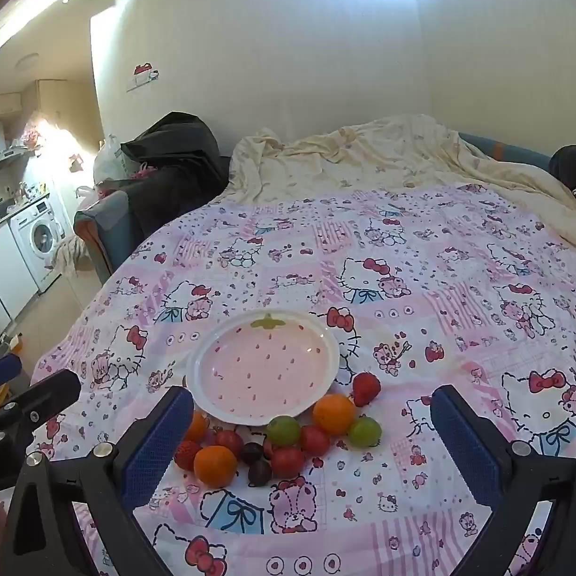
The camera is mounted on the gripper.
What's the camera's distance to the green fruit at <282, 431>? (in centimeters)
Looks like 25.5 cm.
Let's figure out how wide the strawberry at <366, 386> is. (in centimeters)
roughly 3.2 cm
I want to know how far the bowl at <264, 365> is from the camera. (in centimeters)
Roughly 38.0 cm.
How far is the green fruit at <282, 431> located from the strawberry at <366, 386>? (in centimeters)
They're about 10.2 cm apart.
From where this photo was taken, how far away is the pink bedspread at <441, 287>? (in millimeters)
The pink bedspread at <441, 287> sits about 437 mm away.
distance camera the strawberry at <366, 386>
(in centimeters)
It's roughly 30.0 cm from the lens.
